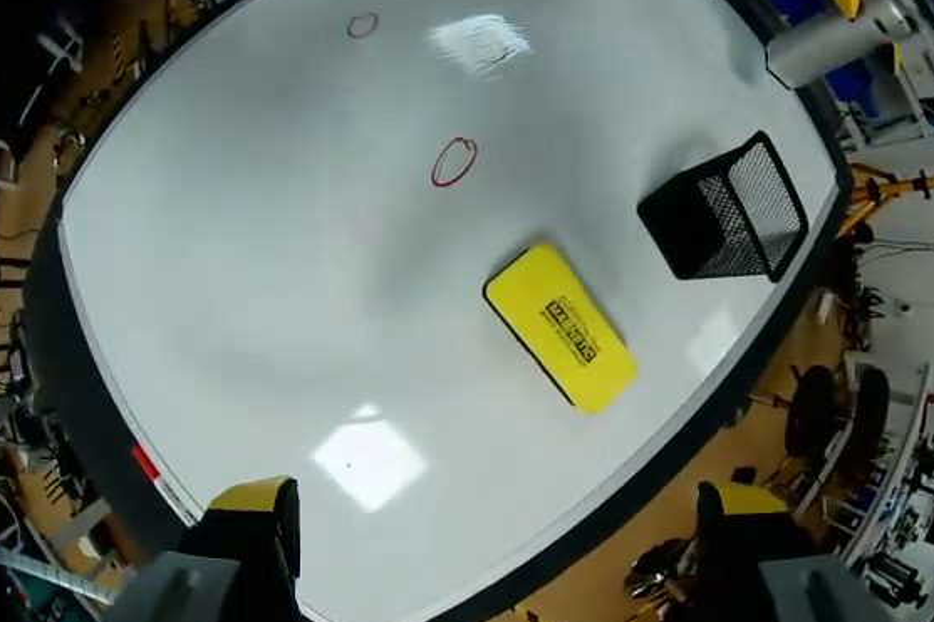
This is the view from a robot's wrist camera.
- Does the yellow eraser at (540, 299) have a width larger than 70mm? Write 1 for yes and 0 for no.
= 0
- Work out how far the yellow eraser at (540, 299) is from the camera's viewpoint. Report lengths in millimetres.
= 207
